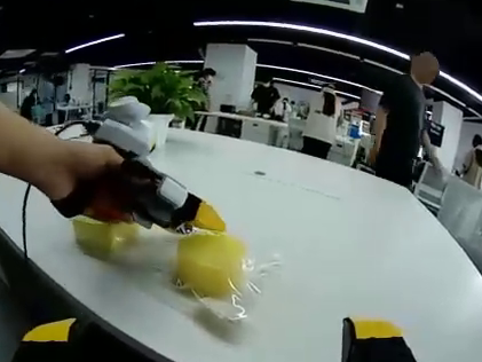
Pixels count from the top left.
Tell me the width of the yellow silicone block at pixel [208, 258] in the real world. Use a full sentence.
The real width of the yellow silicone block at pixel [208, 258] is roughly 7.0 centimeters.
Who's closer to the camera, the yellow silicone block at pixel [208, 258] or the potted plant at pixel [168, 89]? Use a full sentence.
Between the yellow silicone block at pixel [208, 258] and the potted plant at pixel [168, 89], the one that comes first in depth is the yellow silicone block.
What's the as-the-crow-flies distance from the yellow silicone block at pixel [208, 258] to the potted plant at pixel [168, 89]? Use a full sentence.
The 3D distance between the yellow silicone block at pixel [208, 258] and the potted plant at pixel [168, 89] comes to 71.5 centimeters.
